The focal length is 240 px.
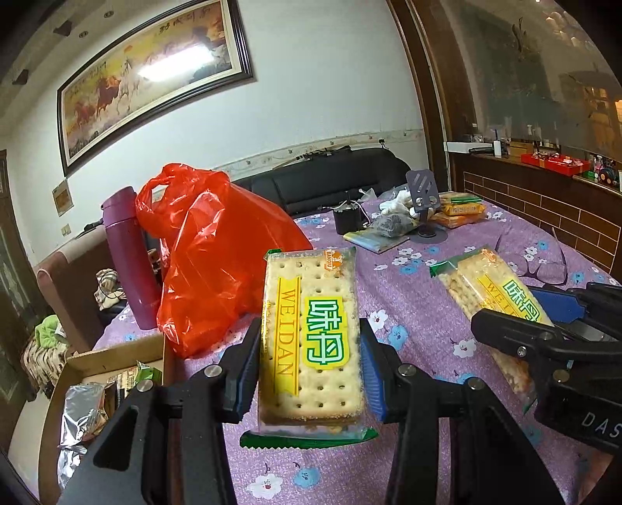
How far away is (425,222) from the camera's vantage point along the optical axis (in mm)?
429

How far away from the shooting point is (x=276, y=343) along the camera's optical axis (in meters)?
0.10

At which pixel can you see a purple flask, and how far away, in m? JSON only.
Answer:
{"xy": [130, 256], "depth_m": 0.293}

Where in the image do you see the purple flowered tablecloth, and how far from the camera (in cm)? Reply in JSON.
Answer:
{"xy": [420, 295], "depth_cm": 27.2}

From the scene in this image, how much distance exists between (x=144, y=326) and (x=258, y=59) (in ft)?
5.99

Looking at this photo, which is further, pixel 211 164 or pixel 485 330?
pixel 211 164

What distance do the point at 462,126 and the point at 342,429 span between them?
1.69m

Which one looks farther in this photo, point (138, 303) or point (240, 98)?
point (240, 98)

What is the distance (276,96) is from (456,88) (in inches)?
49.12

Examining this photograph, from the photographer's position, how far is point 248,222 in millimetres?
296

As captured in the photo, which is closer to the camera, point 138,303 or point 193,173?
point 193,173

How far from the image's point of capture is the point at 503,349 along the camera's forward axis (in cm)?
8.1

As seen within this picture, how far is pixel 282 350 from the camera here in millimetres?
100

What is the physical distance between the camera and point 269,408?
3.36 inches

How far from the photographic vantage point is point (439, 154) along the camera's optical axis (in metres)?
1.43

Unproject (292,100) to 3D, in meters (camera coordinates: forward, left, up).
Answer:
(1.430, 0.131, 1.150)

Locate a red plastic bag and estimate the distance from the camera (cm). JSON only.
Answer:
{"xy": [218, 253], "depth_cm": 26.5}

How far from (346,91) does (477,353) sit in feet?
6.02

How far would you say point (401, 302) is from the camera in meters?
0.27

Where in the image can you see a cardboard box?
[113, 359]

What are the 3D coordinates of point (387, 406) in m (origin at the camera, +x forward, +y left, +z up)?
(0.064, -0.025, -0.047)
